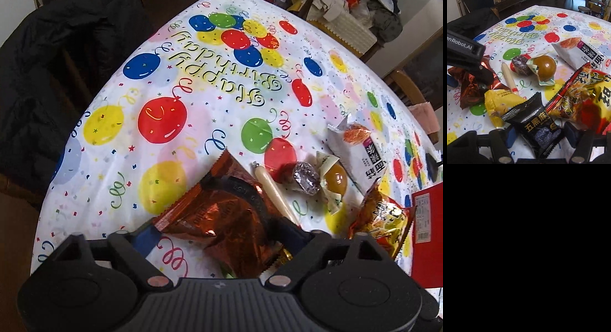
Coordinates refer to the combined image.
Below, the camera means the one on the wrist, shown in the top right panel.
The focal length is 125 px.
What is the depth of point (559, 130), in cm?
13.2
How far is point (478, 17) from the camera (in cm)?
39.4
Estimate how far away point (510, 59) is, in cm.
24.0
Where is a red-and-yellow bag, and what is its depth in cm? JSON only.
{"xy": [591, 98], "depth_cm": 13.2}
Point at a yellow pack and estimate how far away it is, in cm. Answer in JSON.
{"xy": [500, 101], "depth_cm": 14.2}
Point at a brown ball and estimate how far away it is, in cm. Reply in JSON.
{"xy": [546, 67], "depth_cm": 18.6}
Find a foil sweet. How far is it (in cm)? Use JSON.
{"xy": [520, 65], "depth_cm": 19.5}
